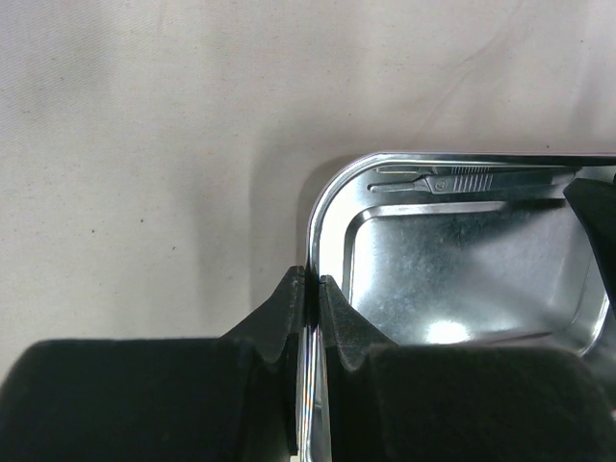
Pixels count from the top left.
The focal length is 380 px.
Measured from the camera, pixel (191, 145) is 6.0 inches away.
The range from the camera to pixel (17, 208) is 5.6 inches.
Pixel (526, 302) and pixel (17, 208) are 10.4 inches apart.
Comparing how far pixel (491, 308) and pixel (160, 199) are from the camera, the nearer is pixel (160, 199).
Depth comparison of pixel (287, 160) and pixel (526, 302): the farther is pixel (526, 302).
